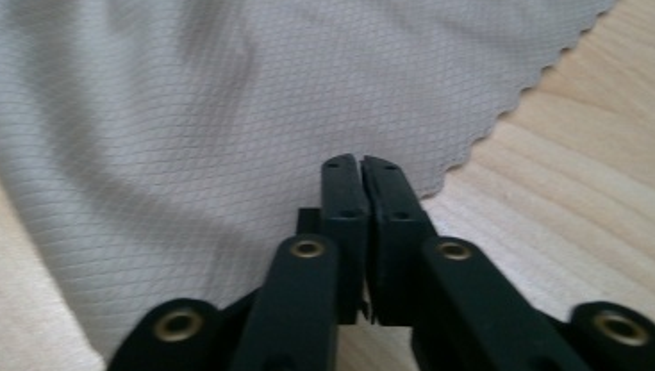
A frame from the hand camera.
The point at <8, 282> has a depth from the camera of 0.10 m.
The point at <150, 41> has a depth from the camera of 0.13 m.
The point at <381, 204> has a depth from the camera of 0.08 m.
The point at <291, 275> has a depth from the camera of 0.06 m.
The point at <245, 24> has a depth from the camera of 0.14 m.
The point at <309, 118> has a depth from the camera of 0.12 m.
